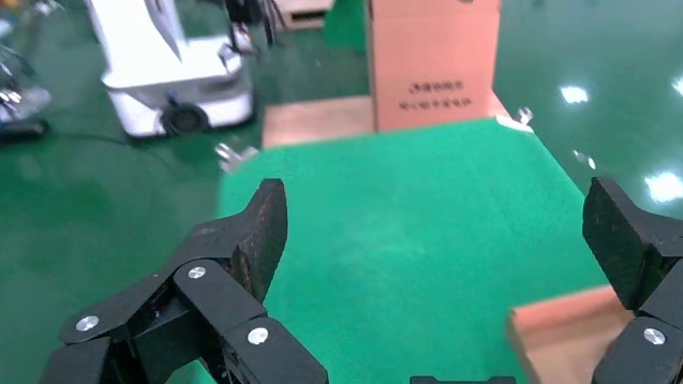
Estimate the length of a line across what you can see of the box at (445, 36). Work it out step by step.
Real size: about 38.6 cm
Edges: (367, 45), (497, 31)
Size in pixels = sqrt((497 - 367)^2 + (45 - 31)^2) = 131 px
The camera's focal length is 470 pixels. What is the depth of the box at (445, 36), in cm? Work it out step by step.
Depth = focal length * real size / size in pixels = 470 * 38.6 / 131 = 138.5 cm
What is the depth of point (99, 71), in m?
2.49
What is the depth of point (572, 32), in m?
2.58
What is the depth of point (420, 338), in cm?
56.6
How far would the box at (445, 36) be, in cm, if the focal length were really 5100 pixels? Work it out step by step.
Depth = focal length * real size / size in pixels = 5100 * 38.6 / 131 = 1502.7 cm
